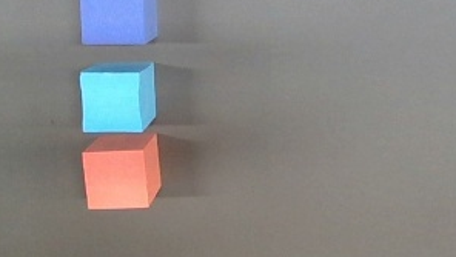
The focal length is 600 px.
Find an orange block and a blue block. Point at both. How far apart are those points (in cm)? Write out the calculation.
Orange block: pixel (120, 163), depth ~ 58.8 cm
Blue block: pixel (117, 90), depth ~ 56.7 cm
Gap in the image plane ~ 7.4 cm
Depth gap = 58.8 - 56.7 = 2.1 cm
Straight-line distance = sqrt(gap in the image plane**2 + depth gap**2) = sqrt(7.4**2 + 2.1**2) = 7.7 cm
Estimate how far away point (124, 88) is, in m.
0.567
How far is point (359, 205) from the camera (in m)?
0.648
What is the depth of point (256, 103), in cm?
63.2
